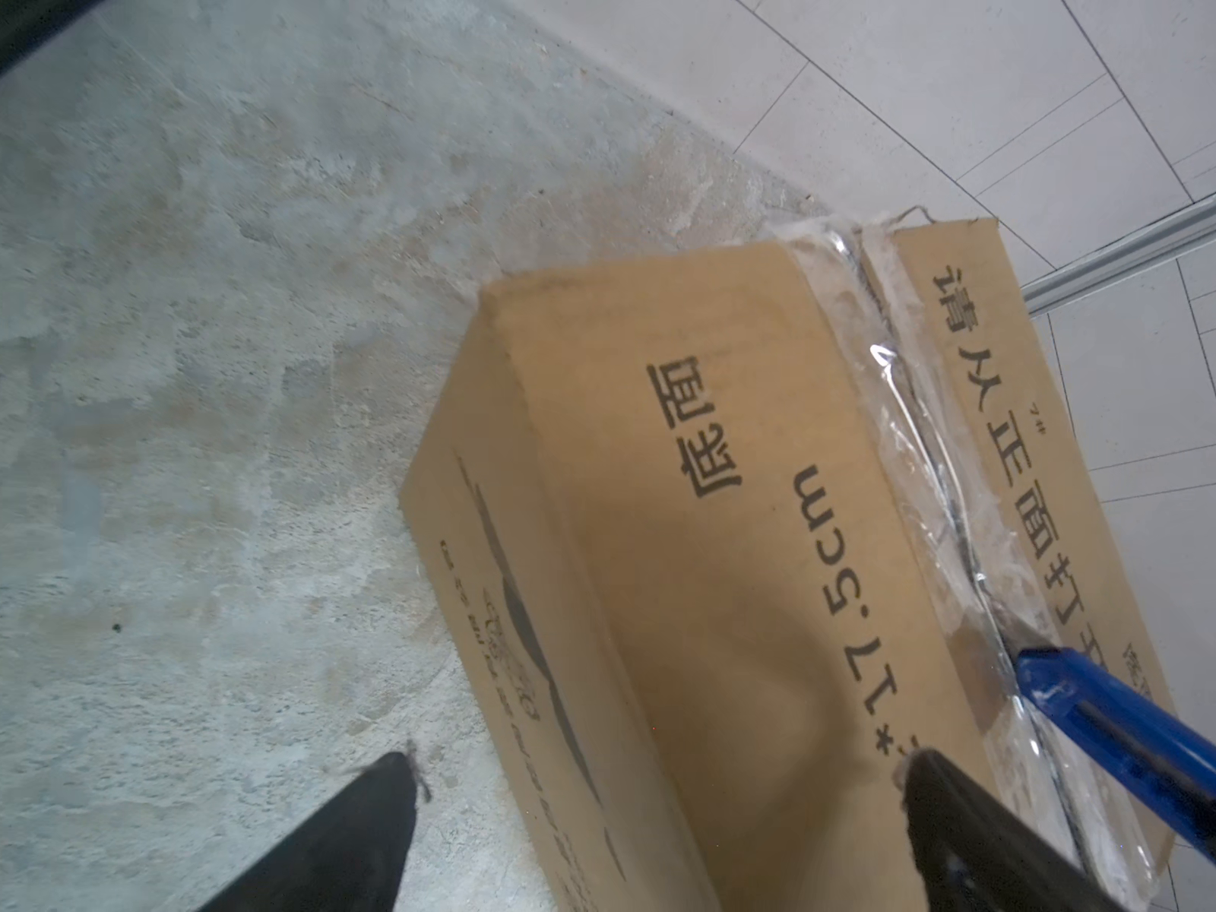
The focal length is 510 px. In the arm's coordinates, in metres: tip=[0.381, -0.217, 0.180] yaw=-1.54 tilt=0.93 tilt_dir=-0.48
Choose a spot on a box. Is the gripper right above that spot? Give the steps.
Box: pixel (670, 495)
Spot straight below the gripper: (654, 780)
Offset right in the image ≈ -0.007 m, ignoring height (the point only appears right of the landing spot because of the viewpoint)
Offset up in the image ≈ 0.046 m
Image right, in the arm's axes = (cos(yaw), sin(yaw)) = (cos(-1.54), sin(-1.54)) = (0.031, -1.000)
Image up, in the arm's axes = (-sin(yaw), cos(yaw)) = (1.000, 0.031)
Move = offset right · image right + offset up · image up = -0.007 · (0.031, -1.000) + 0.046 · (1.000, 0.031) = (0.046, 0.008) m
Goal = tip + move = (0.381, -0.217) + (0.046, 0.008) = (0.427, -0.209) m
Length of the move = √(0.046² + 0.008²) = 0.047 m
Lined up (within 0.02 m)? 0.047 ≥ 0.02, so no
